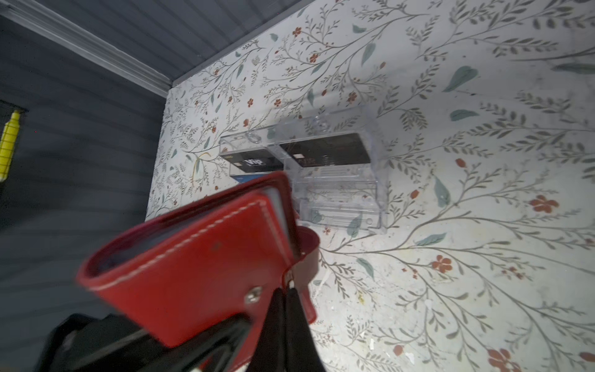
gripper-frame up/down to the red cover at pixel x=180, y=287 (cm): up 1.9
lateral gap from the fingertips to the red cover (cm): left 3.9
